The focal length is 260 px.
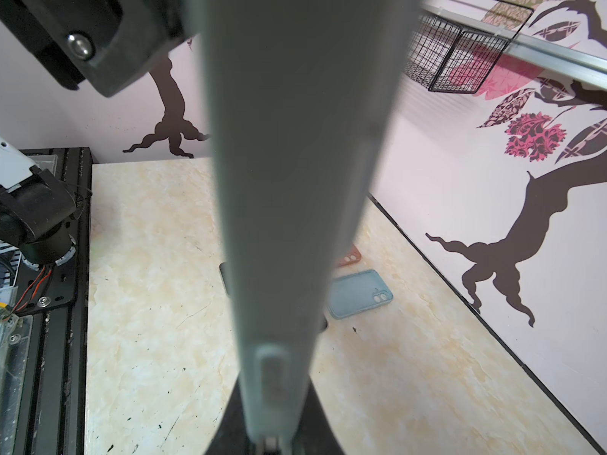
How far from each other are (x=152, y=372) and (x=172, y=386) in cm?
3.4

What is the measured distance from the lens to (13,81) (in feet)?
1.419

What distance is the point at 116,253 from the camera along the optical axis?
42.7cm

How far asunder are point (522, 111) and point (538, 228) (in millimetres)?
209

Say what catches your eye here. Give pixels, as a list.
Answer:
- plain side button [273,370]

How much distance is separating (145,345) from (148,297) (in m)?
0.073

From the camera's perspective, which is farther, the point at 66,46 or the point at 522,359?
the point at 522,359

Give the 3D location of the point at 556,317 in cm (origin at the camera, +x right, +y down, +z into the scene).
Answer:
(46.8, 15.6, 55.2)

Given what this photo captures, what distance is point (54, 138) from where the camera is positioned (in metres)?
0.531

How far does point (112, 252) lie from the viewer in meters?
0.424

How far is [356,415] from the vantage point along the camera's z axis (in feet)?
1.303

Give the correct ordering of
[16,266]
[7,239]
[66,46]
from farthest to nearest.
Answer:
[16,266], [7,239], [66,46]

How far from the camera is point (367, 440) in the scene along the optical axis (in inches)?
15.06

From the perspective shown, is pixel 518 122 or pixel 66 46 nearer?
pixel 66 46

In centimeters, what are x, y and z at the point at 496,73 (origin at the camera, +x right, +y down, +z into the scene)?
(37.7, -28.8, 54.6)

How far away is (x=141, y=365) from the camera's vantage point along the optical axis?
0.338 metres

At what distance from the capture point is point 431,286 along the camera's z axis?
62.7 cm

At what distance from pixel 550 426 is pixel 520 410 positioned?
0.157 feet
